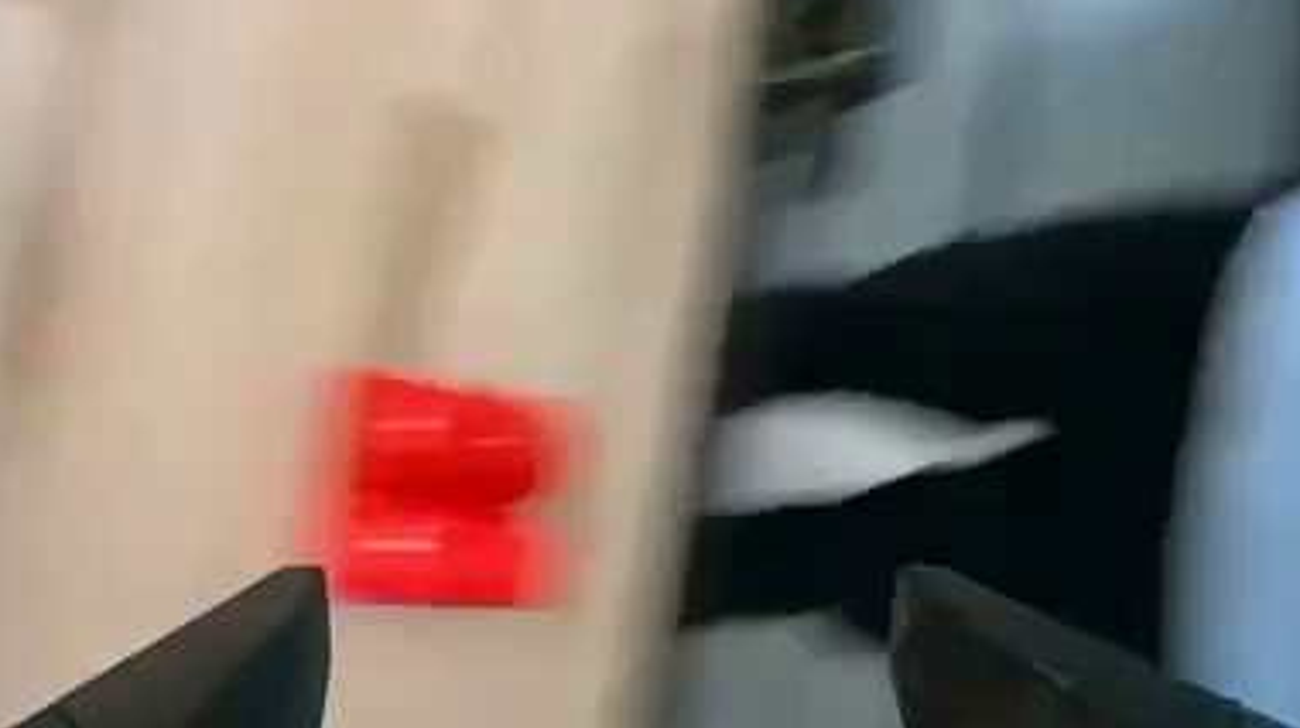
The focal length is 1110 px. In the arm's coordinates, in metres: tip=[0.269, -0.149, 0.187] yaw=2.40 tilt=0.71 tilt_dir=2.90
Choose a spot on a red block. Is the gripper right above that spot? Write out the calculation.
Red block: at (436, 493)
Spot straight below the gripper: (73, 490)
Offset right in the picture: about 0.084 m
Offset up in the picture: about -0.003 m
Picture right, in the arm's axes = (cos(yaw), sin(yaw)) = (cos(2.40), sin(2.40)) = (-0.737, 0.675)
Picture up, in the arm's axes = (-sin(yaw), cos(yaw)) = (-0.675, -0.737)
Move = offset right * picture right + offset up * picture up = 0.084 * (-0.737, 0.675) + (-0.003) * (-0.675, -0.737) = (-0.060, 0.059) m
Goal = tip + move = (0.269, -0.149) + (-0.060, 0.059) = (0.209, -0.090) m
Length of the move = sqrt((-0.060)^2 + 0.059^2) = 0.084 m
Lined up (within 0.02 m)? 0.084 >= 0.02, so no
